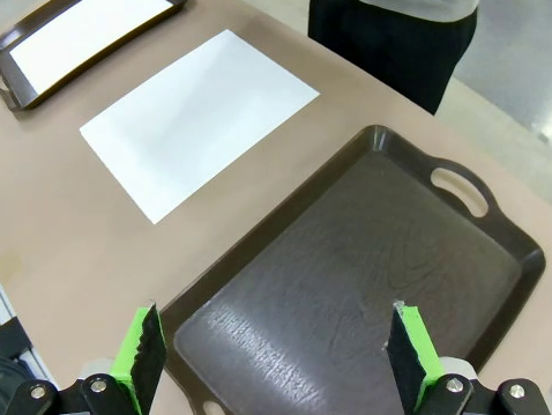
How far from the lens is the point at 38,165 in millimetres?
557

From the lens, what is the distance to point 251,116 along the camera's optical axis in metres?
0.574

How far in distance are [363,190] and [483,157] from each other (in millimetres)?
186

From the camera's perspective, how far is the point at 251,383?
0.410m

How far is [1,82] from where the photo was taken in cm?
65.2

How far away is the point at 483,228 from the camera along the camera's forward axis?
47.2 cm

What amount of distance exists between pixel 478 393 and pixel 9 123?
743 millimetres

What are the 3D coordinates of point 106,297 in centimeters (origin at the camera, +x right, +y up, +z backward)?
(-20.1, -10.9, -46.5)

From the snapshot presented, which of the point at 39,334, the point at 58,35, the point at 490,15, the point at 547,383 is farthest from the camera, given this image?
the point at 490,15

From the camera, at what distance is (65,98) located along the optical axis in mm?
616

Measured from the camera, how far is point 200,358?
424mm

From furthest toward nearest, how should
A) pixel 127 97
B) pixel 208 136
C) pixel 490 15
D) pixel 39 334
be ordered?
pixel 490 15 > pixel 127 97 > pixel 208 136 > pixel 39 334

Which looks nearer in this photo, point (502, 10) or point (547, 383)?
point (547, 383)

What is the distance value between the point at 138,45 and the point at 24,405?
27.27 inches

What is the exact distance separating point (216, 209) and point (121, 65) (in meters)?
0.331

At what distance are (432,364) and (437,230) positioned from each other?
1.332 ft

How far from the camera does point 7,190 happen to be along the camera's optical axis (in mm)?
541

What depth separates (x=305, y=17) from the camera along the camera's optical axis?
200.1cm

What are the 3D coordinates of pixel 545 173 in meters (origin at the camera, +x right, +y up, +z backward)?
(1.157, 0.132, -1.534)

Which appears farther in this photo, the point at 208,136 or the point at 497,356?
the point at 208,136

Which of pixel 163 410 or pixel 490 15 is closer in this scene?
pixel 163 410

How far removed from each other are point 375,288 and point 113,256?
0.314 m

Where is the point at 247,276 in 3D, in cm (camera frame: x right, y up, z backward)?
(-3.1, -7.7, -46.2)
